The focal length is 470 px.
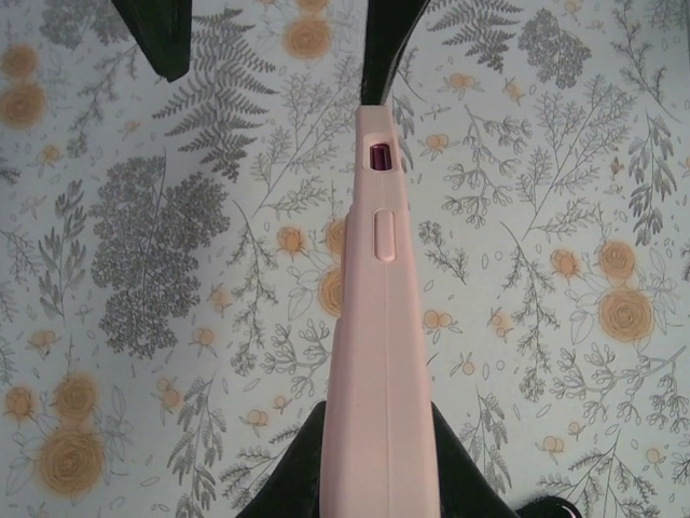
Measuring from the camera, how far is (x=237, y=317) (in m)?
0.341

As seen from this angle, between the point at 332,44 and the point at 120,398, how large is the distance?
317mm

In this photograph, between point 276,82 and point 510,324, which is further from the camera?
point 276,82

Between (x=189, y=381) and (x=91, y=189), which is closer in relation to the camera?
(x=189, y=381)

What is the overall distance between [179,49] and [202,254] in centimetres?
18.3

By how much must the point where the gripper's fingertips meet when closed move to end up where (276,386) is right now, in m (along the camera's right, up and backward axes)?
(-0.054, -0.055, -0.234)

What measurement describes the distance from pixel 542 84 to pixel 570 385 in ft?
0.773

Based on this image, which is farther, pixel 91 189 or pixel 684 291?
pixel 91 189

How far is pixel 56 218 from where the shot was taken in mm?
364

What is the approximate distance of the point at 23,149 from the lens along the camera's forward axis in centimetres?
37.9

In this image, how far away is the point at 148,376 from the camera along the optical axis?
0.335 m

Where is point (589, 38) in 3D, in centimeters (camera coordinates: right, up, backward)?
(20.4, 18.4, -37.6)

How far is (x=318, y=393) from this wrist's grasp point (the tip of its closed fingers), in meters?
0.240

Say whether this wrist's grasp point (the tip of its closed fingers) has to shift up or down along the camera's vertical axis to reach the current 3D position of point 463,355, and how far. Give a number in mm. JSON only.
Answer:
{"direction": "down", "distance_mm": 34}

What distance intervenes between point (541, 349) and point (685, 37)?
29.2cm

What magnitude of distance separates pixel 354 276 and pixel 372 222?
0.053ft

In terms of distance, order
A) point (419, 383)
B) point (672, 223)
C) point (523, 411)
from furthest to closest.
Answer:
point (672, 223) > point (523, 411) > point (419, 383)

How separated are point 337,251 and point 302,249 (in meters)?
0.026

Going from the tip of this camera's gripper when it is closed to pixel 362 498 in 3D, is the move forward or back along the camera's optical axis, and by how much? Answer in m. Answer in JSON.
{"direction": "back", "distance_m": 0.040}

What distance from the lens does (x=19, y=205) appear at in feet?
1.208

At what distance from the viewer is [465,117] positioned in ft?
1.202

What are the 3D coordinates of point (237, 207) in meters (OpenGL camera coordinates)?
(-0.081, 0.039, -0.359)

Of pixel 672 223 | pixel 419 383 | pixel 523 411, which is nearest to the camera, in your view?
pixel 419 383

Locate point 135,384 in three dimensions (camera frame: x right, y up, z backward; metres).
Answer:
(-0.147, -0.088, -0.334)

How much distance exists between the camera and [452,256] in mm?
342

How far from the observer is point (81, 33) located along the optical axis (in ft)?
1.312

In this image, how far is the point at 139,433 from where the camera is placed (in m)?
0.327
